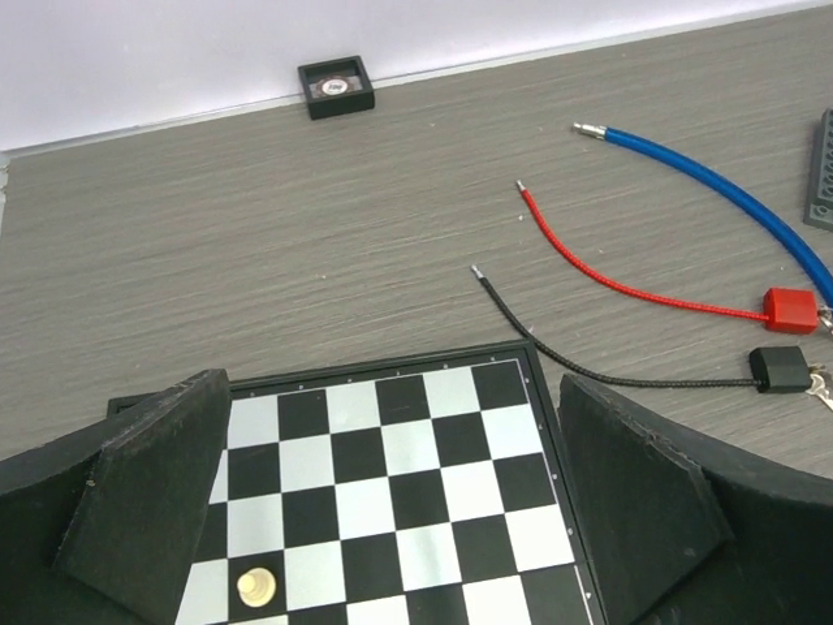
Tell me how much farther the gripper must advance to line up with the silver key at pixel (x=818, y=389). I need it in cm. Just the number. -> 14.2
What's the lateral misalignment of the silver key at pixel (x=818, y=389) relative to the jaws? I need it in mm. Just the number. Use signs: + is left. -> -316
